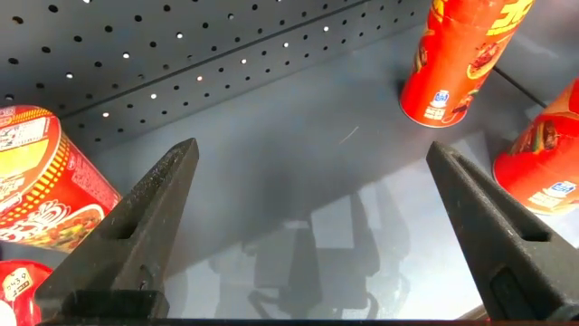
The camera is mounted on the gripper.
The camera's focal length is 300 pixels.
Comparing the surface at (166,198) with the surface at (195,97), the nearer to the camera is the surface at (166,198).
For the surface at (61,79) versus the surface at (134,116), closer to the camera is the surface at (61,79).
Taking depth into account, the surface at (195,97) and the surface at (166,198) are 25.1 cm apart.
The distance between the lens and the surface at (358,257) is 23.7 cm.
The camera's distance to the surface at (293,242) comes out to 24.8 cm.
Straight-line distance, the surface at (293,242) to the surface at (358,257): 5.3 cm.
